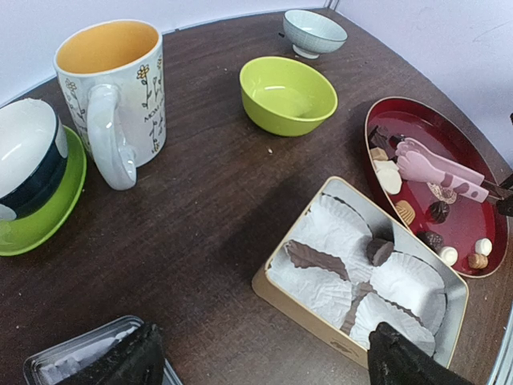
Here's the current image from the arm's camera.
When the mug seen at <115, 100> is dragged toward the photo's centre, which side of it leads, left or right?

right

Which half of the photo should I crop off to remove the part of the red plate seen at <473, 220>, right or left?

right

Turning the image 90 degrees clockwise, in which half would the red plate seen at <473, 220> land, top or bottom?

bottom

